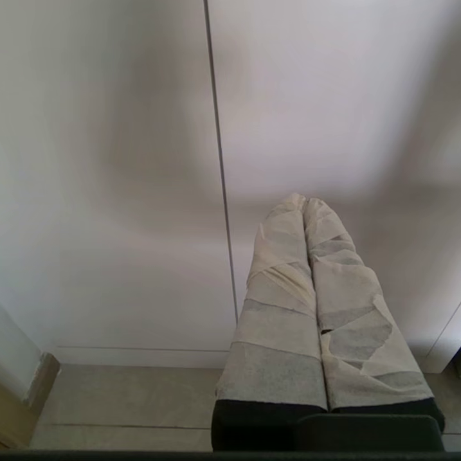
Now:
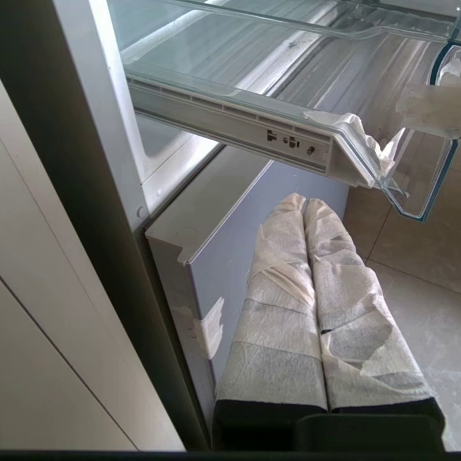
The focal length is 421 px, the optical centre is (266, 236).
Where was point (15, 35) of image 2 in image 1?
out of view
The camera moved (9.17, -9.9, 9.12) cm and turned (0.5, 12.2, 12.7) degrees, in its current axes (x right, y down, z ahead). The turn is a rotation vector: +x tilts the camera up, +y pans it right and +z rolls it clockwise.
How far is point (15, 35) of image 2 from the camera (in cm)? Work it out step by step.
Match in image 1: out of view, so can't triangulate
Estimated depth ≈ 22.4 cm
